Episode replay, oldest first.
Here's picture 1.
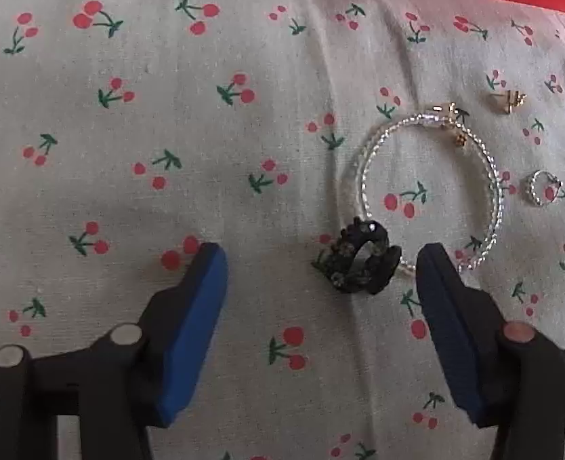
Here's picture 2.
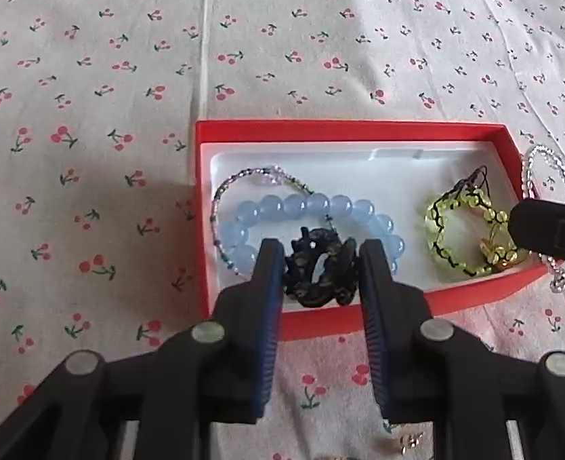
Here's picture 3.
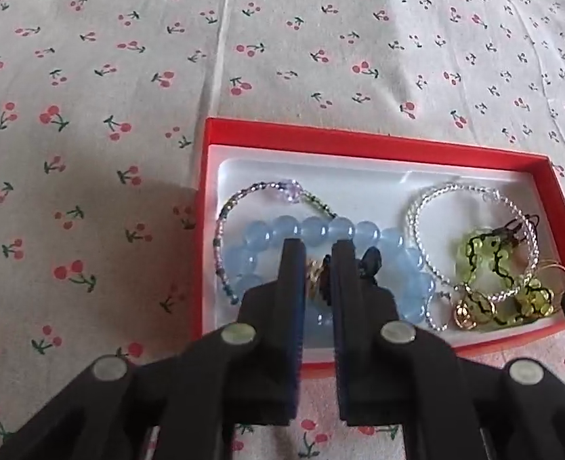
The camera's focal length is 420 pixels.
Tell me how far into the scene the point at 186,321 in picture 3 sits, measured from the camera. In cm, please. From the lens, the point at 186,321 in picture 3 is about 17.2 cm away.
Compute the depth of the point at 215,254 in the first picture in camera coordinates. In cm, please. The range from the camera to the point at 215,254 in the first picture is 11.1 cm.
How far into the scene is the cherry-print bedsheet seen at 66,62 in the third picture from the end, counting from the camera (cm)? Judging by eye, the cherry-print bedsheet seen at 66,62 in the third picture from the end is 11.9 cm from the camera.
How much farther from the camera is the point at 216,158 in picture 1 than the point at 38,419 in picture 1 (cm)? Measured from the camera, the point at 216,158 in picture 1 sits behind the point at 38,419 in picture 1 by 6.3 cm.
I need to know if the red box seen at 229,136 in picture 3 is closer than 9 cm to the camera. no
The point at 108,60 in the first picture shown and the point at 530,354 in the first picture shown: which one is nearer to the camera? The nearer to the camera, of the point at 108,60 in the first picture shown and the point at 530,354 in the first picture shown, is the point at 530,354 in the first picture shown.
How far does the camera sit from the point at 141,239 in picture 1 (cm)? Judging by eye, the point at 141,239 in picture 1 is 12.2 cm from the camera.
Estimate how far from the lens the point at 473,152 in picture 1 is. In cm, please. The estimated depth of the point at 473,152 in picture 1 from the camera is 15.2 cm.
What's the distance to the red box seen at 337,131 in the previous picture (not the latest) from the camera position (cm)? The red box seen at 337,131 in the previous picture (not the latest) appears at a camera distance of 20.2 cm.
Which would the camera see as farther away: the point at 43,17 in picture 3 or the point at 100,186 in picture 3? Between the point at 43,17 in picture 3 and the point at 100,186 in picture 3, the one lying at greater depth is the point at 43,17 in picture 3.
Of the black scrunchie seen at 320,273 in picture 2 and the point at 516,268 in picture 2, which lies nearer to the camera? Between the black scrunchie seen at 320,273 in picture 2 and the point at 516,268 in picture 2, the lens is nearest to the black scrunchie seen at 320,273 in picture 2.
